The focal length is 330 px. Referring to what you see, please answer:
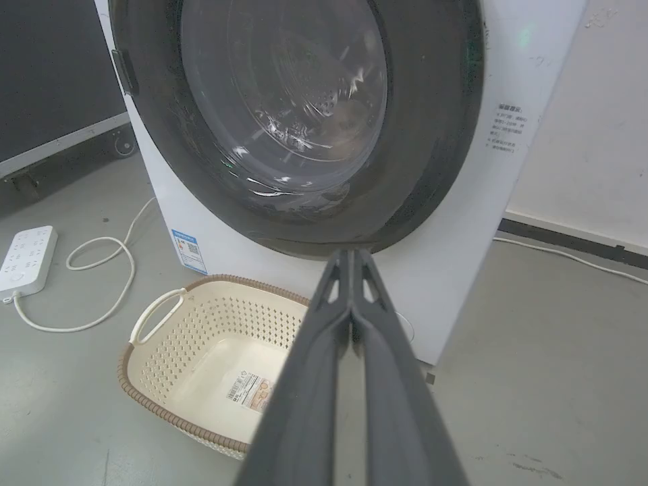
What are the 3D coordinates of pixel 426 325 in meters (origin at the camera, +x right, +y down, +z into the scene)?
(0.172, 0.137, 0.546)

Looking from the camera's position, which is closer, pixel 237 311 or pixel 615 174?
pixel 237 311

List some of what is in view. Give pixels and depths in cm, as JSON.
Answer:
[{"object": "door", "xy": [297, 115], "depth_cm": 47.0}]

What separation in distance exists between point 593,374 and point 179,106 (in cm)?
88.7

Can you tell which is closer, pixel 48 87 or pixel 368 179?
pixel 368 179

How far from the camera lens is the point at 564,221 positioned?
2.813 ft

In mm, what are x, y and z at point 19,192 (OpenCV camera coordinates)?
(-955, -160, 1049)

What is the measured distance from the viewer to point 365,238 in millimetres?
432

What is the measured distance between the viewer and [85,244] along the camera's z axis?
0.909 m

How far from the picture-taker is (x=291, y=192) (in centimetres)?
49.9

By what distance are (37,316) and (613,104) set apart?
1.344 meters

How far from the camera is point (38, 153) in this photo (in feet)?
3.263

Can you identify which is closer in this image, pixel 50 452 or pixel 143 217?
pixel 50 452

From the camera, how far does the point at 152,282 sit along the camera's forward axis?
0.807m

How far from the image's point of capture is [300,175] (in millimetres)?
516

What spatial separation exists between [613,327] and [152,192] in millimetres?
1344

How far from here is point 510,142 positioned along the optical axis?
328 mm

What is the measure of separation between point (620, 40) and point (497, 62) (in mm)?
588
